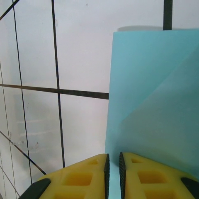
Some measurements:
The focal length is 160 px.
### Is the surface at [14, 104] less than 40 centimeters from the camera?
Yes.

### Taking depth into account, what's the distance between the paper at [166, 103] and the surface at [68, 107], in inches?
Approximately 3.4 inches.

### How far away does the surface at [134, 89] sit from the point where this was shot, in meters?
Approximately 0.084 meters.

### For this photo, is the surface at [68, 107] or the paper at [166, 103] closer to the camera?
The paper at [166, 103].

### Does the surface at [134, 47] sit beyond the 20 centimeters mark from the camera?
No.

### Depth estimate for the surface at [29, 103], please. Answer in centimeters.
Approximately 20.7 centimeters.

